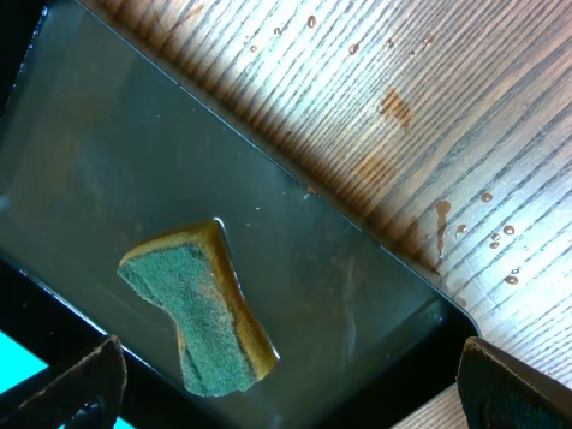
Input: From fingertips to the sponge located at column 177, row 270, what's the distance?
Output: 12.2 cm
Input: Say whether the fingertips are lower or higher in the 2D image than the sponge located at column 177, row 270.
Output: Lower
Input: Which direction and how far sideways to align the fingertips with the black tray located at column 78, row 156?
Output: Left by 11.9 cm
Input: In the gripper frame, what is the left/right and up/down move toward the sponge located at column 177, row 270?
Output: Left by 5.9 cm, then down by 3.9 cm
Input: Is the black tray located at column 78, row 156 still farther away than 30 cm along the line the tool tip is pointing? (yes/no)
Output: No
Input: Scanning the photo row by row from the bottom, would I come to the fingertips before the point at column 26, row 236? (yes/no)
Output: Yes
